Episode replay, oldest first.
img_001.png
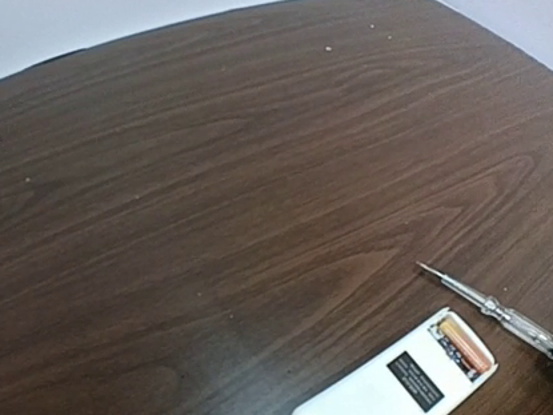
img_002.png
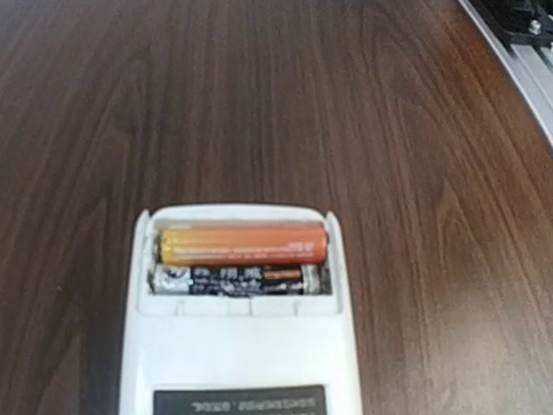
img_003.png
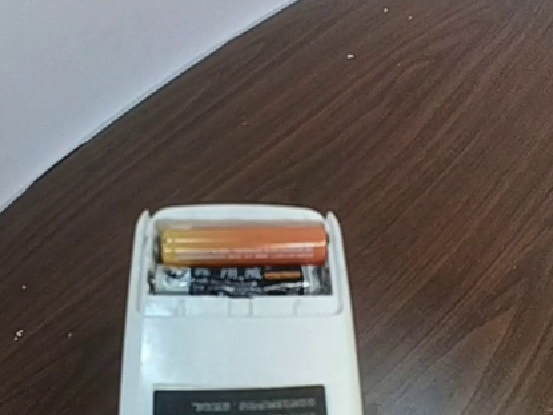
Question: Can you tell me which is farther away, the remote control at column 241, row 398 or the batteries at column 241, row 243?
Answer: batteries

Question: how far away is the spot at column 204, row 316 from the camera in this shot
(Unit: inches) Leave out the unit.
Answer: 3.9

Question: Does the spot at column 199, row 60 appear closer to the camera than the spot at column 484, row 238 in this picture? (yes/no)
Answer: no

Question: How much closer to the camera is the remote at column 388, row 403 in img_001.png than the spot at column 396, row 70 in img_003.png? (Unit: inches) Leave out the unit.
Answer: 7.7

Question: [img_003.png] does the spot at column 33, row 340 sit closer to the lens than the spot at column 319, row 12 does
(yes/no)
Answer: yes

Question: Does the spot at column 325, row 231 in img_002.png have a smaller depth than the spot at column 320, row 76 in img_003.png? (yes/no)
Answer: yes

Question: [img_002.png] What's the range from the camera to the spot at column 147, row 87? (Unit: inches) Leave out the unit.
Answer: 11.7

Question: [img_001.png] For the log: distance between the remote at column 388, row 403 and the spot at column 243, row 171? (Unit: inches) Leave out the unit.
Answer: 8.5

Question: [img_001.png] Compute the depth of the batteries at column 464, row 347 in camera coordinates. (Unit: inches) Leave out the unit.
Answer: 10.2

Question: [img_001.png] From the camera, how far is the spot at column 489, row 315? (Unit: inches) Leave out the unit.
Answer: 11.4

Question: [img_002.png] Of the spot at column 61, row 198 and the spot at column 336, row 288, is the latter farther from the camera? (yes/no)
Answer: no

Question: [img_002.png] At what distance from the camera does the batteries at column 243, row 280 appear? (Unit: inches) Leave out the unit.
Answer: 4.3

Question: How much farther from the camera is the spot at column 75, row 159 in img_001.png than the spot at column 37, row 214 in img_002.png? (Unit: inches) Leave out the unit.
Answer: 5.3

